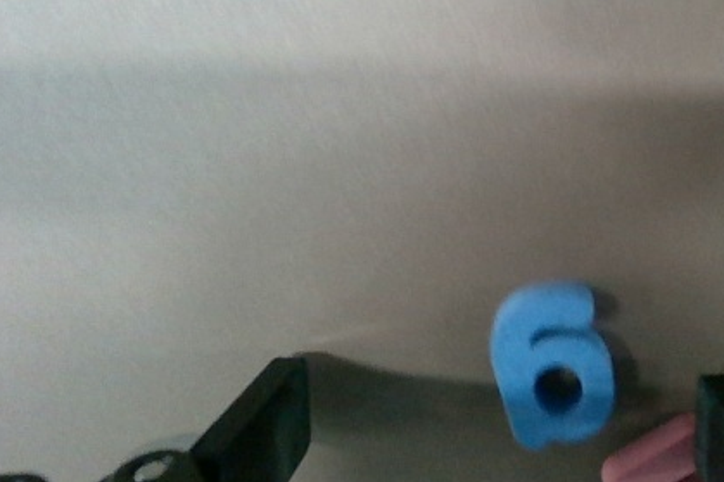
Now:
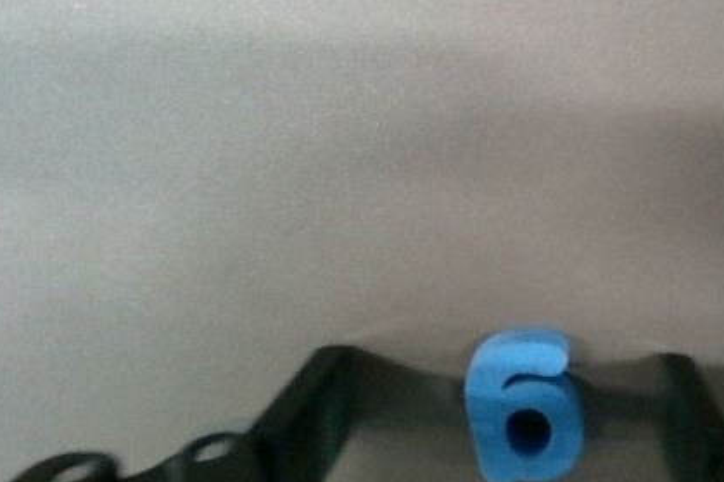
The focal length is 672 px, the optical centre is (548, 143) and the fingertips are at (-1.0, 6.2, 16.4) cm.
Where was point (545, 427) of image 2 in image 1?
[575, 384]
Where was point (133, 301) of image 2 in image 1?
[124, 318]
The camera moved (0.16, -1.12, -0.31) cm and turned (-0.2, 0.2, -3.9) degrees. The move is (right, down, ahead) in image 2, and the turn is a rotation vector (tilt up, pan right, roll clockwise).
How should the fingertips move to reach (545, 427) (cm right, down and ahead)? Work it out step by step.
In image 1: (575, 384)
Lens distortion: small
With the camera's turn undone = (575, 384) rotated by (0.2, -0.2, 3.9) degrees = (556, 383)
Shift in y = 383 - 427 = -44 px
Pixels from centre = 383 - 143 = 240 px
Depth = (focal length * move down - pixels from centre * move ahead) / shift = (672 * (-1.12) - 240 * (-0.31)) / (-44) = (-752.64 - (-74.4)) / (-44) = -678.24 / (-44) = 15.4 cm
Right of the camera = (x - centre x) * depth / focal length = (545 - 548) * 15.4 / 672 = -0.1 cm
Down from the camera = (y - centre y) * depth / focal length = (427 - 143) * 15.4 / 672 = 6.5 cm
From the fingertips = (right, down, depth) - fingertips = (-0.1, 6.5, 15.4) - (-1.0, 6.2, 16.4) = (0.9, 0.3, -1.0) cm
If I closed now, would that point be between the fingertips? yes
